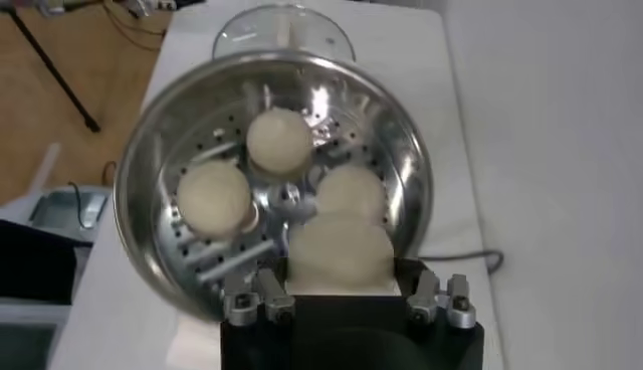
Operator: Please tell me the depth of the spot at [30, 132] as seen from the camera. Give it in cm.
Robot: I'd estimate 141.1 cm.
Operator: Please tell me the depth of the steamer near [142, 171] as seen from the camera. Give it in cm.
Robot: I'd estimate 32.9 cm.
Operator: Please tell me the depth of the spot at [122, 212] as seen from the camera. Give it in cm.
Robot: I'd estimate 28.2 cm.
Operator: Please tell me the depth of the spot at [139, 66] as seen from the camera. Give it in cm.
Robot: I'd estimate 161.2 cm.
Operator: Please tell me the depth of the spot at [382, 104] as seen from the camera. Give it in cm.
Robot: I'd estimate 37.0 cm.
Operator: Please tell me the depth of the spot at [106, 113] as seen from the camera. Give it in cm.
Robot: I'd estimate 148.5 cm.
